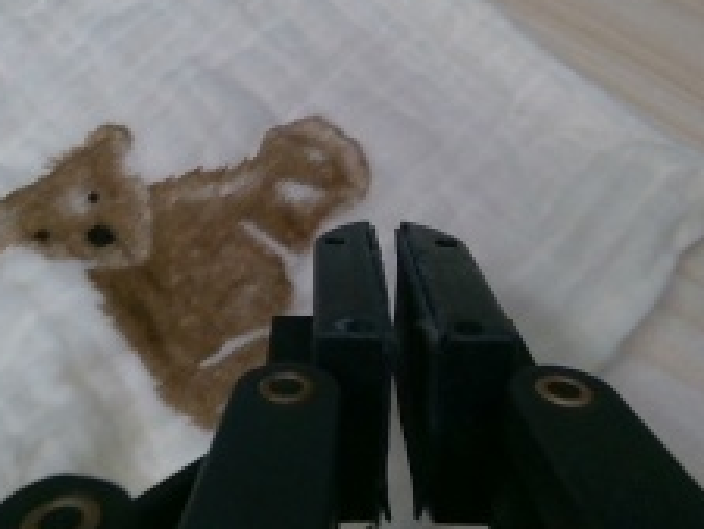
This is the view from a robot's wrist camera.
what depth is point (630, 23) at 0.155m
what depth is point (530, 98) at 0.147m
what depth is point (617, 98) at 0.148m
what depth is point (79, 98) at 0.145m
what depth is point (414, 217) at 0.136m
